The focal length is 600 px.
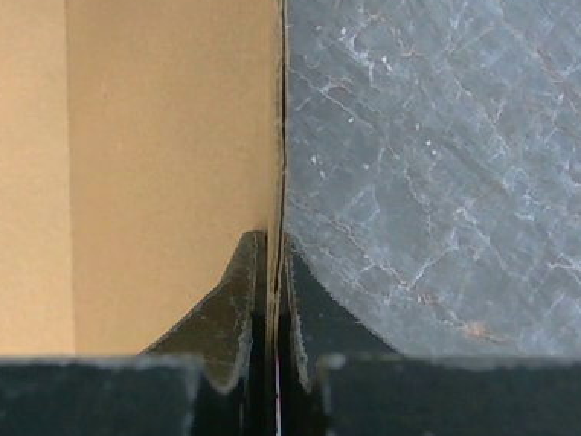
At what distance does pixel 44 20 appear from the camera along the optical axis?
29.2cm

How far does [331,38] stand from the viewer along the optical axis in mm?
346

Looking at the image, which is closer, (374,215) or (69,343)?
(69,343)

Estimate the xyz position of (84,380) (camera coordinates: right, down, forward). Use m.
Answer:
(-0.012, 0.009, 0.034)

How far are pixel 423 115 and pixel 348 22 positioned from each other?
2.99 inches

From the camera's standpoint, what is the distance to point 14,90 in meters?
0.295

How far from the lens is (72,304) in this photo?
1.069 feet

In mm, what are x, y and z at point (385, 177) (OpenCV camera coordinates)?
(59, -26, 374)

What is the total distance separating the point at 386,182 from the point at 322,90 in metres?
0.071

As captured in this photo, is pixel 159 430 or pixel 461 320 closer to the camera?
pixel 159 430

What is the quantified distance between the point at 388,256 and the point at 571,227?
0.469 feet

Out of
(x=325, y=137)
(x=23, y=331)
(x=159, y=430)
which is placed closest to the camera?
(x=159, y=430)

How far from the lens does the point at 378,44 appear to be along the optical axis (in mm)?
356

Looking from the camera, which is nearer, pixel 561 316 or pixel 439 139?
pixel 439 139

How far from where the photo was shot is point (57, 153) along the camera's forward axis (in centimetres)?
30.7

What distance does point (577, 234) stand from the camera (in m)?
0.428

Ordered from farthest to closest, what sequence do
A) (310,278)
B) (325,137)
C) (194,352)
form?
(325,137)
(310,278)
(194,352)

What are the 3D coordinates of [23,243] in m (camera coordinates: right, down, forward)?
(-0.141, 0.013, 0.312)

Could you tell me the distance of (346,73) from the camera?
1.159 ft

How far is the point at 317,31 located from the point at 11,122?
0.176m

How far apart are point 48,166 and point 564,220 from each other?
341mm

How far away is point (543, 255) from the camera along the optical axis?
1.385ft

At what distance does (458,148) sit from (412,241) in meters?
0.067
